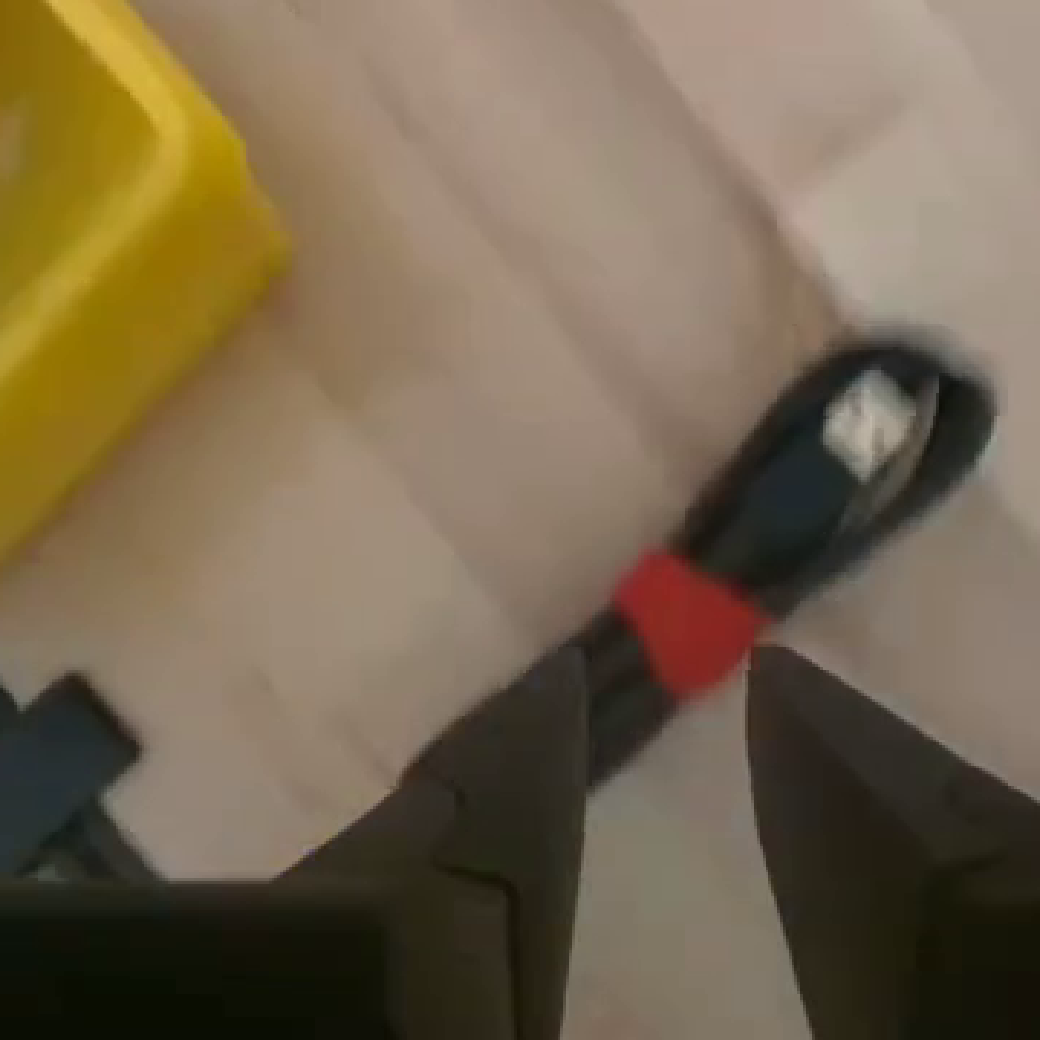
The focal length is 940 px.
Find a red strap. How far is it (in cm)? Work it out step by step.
Pixel: (691, 619)
Edge pixels: (631, 569), (732, 669)
Size in the image = sqrt((732 - 631)^2 + (669 - 569)^2) = 142 px
Actual size ≈ 2.6 cm
Depth = focal length * actual size / size in the image = 940 * 2.6 / 142 = 17.2 cm
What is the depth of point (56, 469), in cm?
18.1
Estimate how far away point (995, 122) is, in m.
0.176
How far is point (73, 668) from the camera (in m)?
0.213
